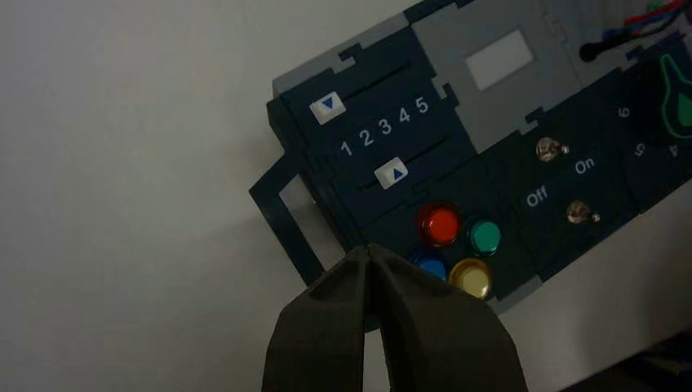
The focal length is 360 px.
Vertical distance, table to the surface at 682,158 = 3.3 in
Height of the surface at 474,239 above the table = 3.6 in
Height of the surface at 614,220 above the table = 3.3 in
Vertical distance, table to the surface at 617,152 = 3.3 in
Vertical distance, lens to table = 12.2 in
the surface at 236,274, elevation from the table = 0.0 in
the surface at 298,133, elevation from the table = 3.3 in
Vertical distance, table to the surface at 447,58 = 3.2 in
